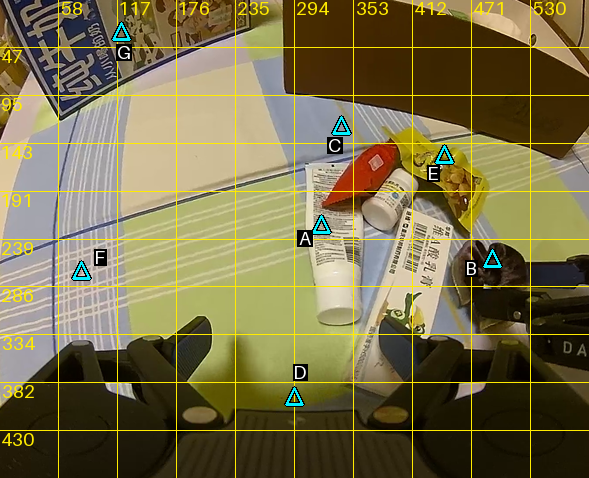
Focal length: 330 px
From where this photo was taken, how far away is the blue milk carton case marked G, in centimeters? Close to 26.8 cm.
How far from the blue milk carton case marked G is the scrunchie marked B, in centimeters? They're about 41.5 cm apart.
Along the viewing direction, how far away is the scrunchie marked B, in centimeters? I'd estimate 19.1 cm.
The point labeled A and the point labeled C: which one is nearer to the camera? Pretty sure it's the point labeled A.
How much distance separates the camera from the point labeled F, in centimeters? Roughly 22.0 cm from the viewpoint.
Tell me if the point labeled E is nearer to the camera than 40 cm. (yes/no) yes
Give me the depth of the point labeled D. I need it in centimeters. 18.3 cm, roughly.
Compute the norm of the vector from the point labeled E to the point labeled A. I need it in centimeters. approx 14.2 cm
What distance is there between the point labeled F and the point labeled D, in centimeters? 18.9 cm
